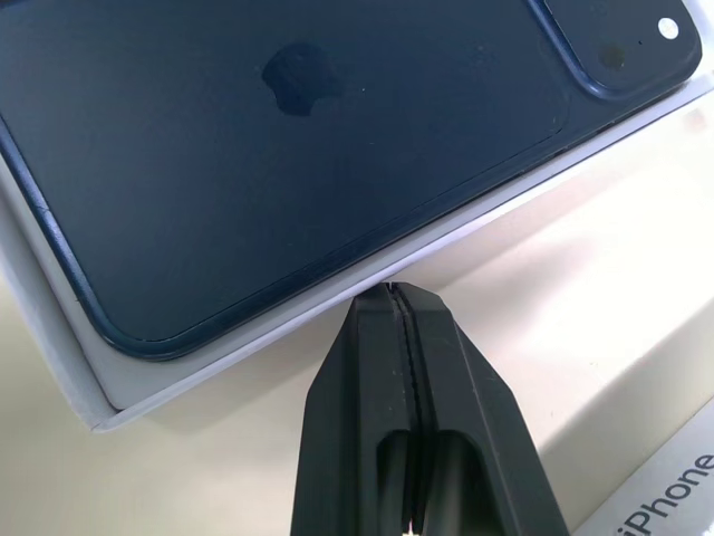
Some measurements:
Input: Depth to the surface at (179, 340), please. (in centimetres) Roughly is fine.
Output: The camera is 9 cm from the surface at (179, 340).
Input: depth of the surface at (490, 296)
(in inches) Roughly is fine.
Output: 5 in or so.
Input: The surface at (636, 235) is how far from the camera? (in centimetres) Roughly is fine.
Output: Close to 14 cm.
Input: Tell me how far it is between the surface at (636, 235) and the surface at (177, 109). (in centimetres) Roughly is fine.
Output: The distance is about 14 cm.
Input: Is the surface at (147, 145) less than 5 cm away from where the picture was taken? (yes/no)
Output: No.
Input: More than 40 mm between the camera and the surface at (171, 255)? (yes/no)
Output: Yes.
